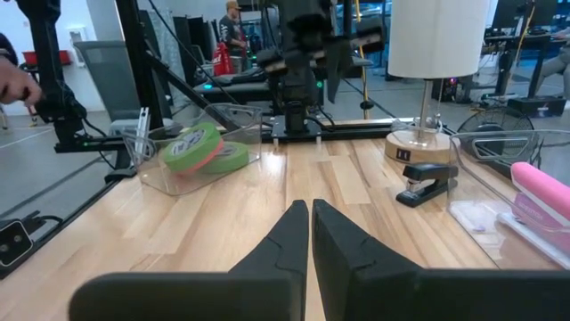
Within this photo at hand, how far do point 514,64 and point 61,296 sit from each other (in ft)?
17.362

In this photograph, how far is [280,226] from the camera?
0.081 metres

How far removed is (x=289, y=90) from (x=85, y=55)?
112.8cm

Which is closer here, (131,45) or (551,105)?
(131,45)

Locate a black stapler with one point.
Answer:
(426, 184)

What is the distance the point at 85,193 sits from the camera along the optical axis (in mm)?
570

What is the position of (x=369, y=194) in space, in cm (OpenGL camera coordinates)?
(14.2, -5.3, -47.5)

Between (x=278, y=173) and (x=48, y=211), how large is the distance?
0.385 metres

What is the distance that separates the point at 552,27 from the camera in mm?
3766

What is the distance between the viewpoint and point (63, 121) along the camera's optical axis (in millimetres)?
736

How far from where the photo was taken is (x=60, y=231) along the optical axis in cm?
42.6

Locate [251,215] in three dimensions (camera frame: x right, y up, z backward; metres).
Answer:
(-0.047, -0.080, -0.439)

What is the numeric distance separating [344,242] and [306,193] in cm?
42.5

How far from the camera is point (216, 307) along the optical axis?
3.6 cm

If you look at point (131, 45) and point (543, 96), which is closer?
point (131, 45)

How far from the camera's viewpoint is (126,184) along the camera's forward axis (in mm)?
564

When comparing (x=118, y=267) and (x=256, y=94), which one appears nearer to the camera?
(x=118, y=267)

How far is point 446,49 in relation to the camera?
0.476m
